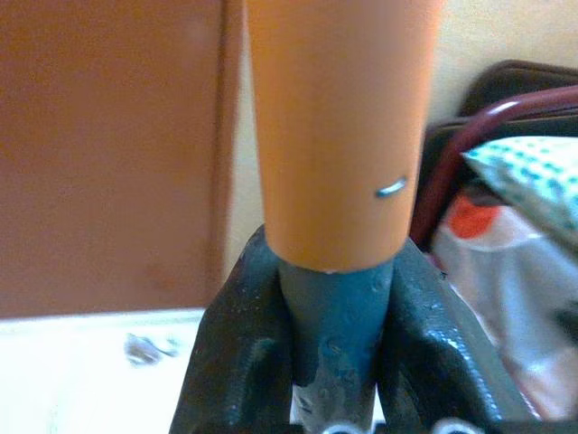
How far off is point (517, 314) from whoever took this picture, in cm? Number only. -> 66
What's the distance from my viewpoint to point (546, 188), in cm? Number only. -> 63
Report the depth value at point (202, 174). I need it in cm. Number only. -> 84
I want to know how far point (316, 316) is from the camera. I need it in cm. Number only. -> 6
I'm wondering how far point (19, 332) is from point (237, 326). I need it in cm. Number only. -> 115
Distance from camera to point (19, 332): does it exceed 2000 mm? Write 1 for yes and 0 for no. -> 0
